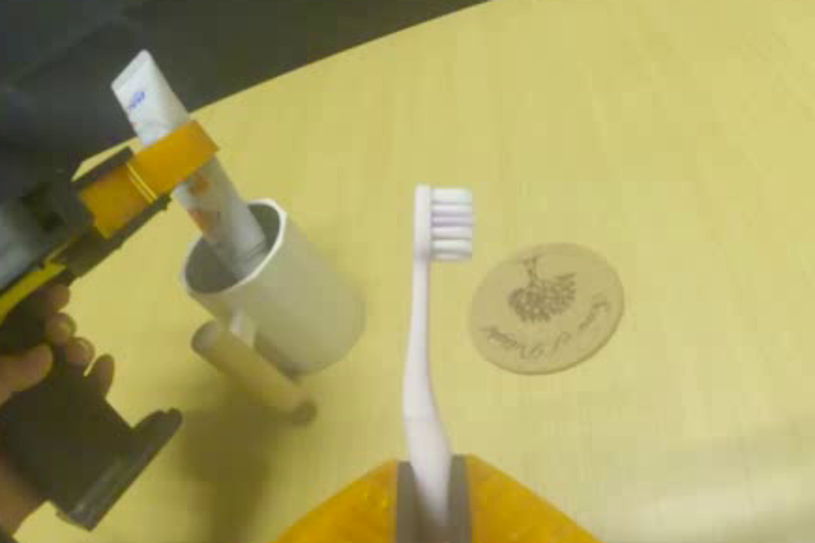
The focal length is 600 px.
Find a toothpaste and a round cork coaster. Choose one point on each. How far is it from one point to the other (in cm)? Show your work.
Toothpaste: at (207, 193), depth ≈ 31.2 cm
Round cork coaster: at (548, 306), depth ≈ 35.6 cm
Offset in the image plane ≈ 20.7 cm
Depth offset = 35.6 - 31.2 = 4.4 cm
Distance = √(offset in the image plane² + depth offset²) = √(20.7² + 4.4²) = 21.2 cm
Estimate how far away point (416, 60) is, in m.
0.65
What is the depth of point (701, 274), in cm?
33.0
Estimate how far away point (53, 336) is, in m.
0.22
